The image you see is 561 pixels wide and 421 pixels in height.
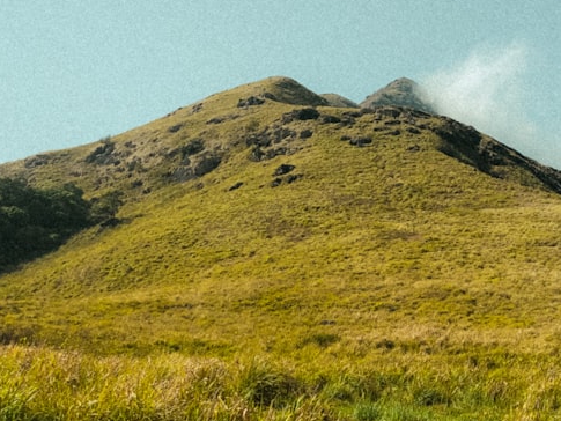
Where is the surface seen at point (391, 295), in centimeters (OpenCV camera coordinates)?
(902, 693, 4629)

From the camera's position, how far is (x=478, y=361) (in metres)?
19.6

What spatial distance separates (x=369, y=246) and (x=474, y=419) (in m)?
58.6

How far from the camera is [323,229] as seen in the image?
248 ft

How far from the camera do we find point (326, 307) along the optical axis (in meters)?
45.1

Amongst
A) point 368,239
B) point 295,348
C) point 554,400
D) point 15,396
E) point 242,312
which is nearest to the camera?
point 15,396

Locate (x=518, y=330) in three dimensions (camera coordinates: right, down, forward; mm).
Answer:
(13389, 6752, 30924)

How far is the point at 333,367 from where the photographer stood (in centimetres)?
1478

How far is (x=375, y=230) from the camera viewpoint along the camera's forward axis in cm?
7129

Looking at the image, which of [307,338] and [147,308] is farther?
[147,308]

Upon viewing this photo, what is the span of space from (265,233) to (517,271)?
1430 inches

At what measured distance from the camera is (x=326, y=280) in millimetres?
54816

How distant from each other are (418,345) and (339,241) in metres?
43.0

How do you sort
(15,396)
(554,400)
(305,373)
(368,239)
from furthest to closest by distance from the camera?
(368,239) → (305,373) → (554,400) → (15,396)

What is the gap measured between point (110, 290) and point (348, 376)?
204ft

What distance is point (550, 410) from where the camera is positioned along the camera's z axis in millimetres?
8113

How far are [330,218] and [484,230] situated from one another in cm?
2139

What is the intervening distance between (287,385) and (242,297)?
42568 mm

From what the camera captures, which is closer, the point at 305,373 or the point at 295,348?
the point at 305,373

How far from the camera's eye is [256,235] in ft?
255

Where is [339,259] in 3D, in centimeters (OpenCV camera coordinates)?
(648, 538, 6276)

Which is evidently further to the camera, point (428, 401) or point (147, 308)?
point (147, 308)

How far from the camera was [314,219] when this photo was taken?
79.6 meters
